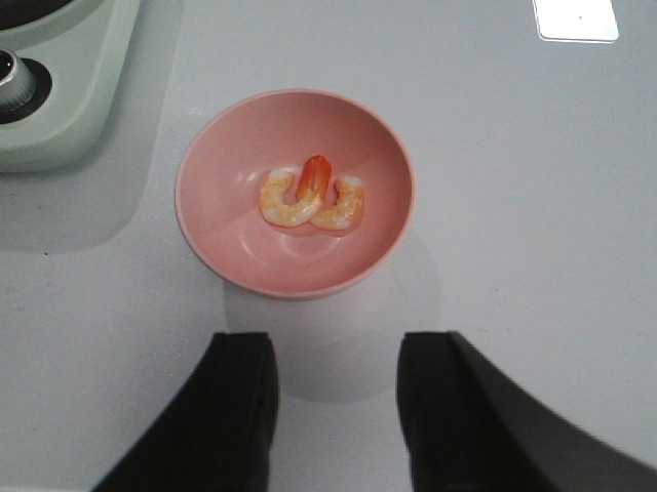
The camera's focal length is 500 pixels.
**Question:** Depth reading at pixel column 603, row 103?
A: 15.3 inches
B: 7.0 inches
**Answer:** A

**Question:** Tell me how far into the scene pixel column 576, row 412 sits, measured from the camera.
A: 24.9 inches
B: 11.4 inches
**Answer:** B

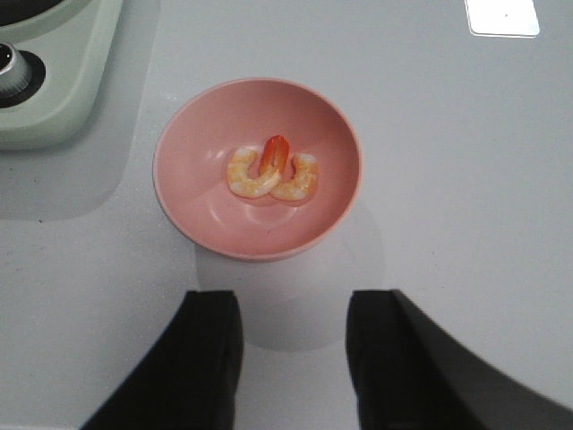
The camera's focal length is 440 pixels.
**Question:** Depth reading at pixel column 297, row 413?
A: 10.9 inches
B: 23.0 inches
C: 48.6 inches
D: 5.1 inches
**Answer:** A

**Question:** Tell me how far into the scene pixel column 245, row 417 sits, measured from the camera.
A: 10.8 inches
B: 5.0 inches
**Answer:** A

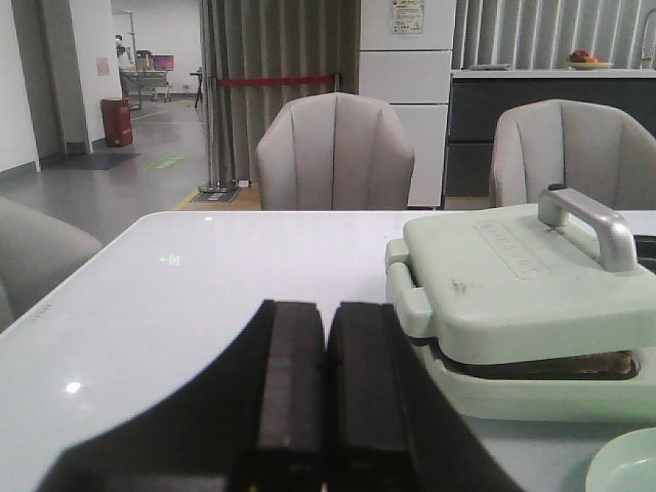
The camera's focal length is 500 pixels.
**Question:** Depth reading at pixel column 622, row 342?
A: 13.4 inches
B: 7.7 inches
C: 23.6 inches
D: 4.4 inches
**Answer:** A

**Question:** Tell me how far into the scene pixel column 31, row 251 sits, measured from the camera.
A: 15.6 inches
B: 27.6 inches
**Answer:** B

